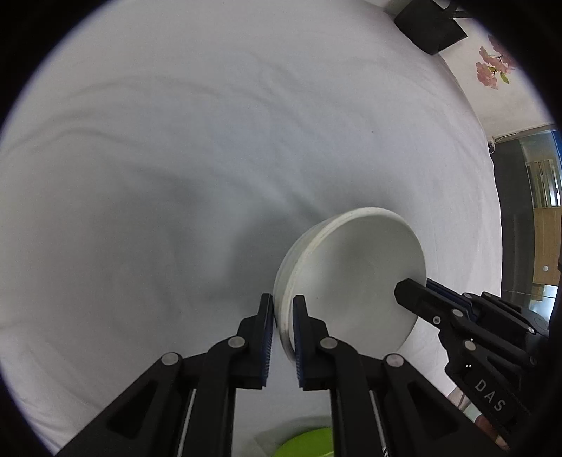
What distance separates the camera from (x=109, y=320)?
0.391 feet

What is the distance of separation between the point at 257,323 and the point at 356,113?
0.193 metres

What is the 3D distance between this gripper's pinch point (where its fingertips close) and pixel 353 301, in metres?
0.061

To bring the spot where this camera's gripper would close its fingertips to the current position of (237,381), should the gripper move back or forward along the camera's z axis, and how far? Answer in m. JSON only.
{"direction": "back", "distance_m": 0.069}

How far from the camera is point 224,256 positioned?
143mm

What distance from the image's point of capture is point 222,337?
0.468ft

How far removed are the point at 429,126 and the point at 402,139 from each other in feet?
0.243

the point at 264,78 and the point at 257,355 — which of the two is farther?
the point at 264,78

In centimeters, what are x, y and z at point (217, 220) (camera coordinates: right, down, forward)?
(-4.3, -1.4, 14.1)

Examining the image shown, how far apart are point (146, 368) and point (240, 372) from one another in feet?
0.420

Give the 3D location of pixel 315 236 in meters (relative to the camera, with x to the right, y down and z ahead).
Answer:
(0.016, -0.002, 0.100)

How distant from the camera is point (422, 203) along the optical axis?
0.628ft

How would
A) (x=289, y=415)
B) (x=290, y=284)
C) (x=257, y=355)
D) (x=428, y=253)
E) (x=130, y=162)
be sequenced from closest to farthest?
1. (x=257, y=355)
2. (x=290, y=284)
3. (x=130, y=162)
4. (x=289, y=415)
5. (x=428, y=253)

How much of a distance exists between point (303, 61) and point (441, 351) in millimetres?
395

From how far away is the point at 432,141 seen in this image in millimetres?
200

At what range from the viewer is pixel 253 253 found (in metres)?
0.148

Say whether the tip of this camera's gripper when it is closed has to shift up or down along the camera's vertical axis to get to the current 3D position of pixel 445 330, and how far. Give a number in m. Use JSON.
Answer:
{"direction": "down", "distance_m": 0.024}

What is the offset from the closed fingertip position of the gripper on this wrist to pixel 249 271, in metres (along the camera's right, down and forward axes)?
(-0.022, -0.014, 0.017)

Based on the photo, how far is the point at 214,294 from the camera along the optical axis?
0.464 feet

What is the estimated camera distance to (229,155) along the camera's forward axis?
0.467 feet

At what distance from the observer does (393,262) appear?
143 mm

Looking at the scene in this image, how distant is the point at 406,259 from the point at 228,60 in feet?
0.729

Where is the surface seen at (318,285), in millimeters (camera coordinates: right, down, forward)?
(26, 31, 149)

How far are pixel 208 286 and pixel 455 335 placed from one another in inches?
6.62

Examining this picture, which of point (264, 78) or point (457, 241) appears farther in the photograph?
point (457, 241)

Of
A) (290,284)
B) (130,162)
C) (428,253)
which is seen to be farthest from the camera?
(428,253)

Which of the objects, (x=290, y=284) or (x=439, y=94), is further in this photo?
(x=439, y=94)
